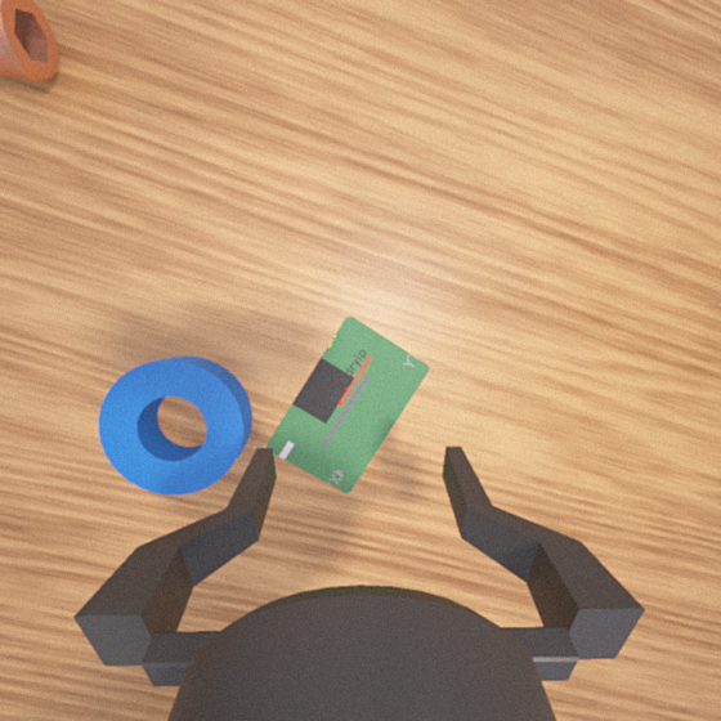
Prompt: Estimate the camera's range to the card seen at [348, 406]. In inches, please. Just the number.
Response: 7.3

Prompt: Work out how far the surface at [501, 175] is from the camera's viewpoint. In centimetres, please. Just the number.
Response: 17.8

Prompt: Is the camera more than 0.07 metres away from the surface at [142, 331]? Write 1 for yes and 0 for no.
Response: 1

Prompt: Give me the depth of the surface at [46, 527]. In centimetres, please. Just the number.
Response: 18.2

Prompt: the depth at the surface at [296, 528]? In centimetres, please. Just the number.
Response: 19.3

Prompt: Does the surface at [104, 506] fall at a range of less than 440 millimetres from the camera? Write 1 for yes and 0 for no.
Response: 1

